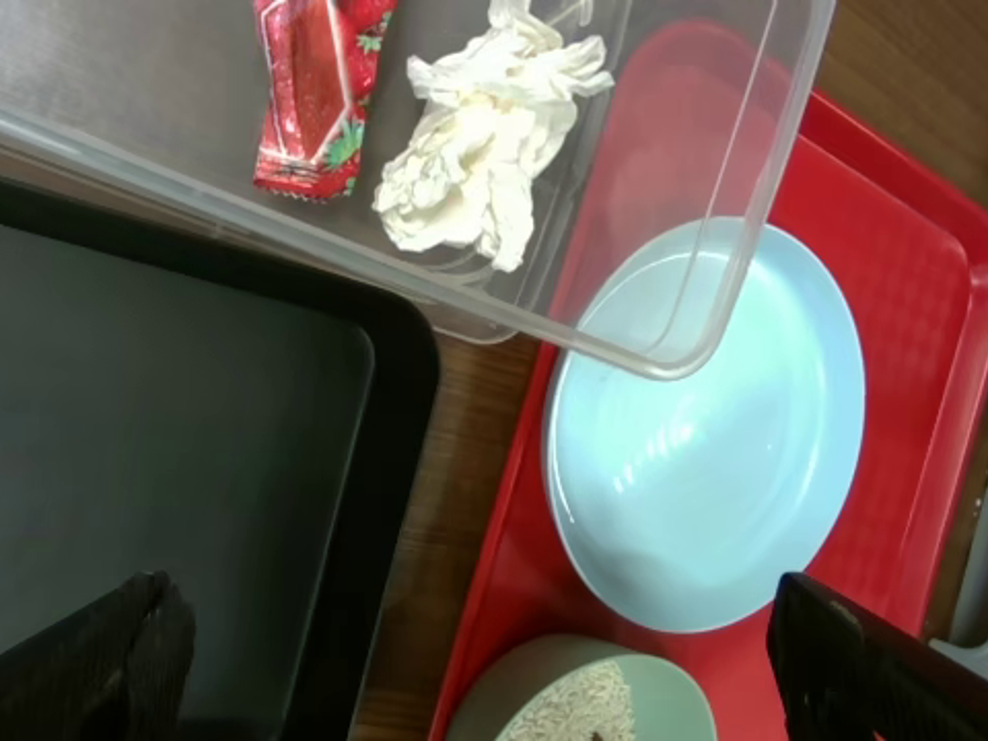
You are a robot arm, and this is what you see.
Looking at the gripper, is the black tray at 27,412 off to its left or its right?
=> Left
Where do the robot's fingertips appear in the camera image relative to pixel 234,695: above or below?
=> Above
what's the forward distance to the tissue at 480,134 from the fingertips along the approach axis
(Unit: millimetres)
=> 152 millimetres
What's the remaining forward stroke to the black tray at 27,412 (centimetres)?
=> 10.2 centimetres
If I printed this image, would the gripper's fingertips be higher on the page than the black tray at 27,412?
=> No
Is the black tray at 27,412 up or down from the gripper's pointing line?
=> Down
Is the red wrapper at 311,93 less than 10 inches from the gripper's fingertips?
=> Yes
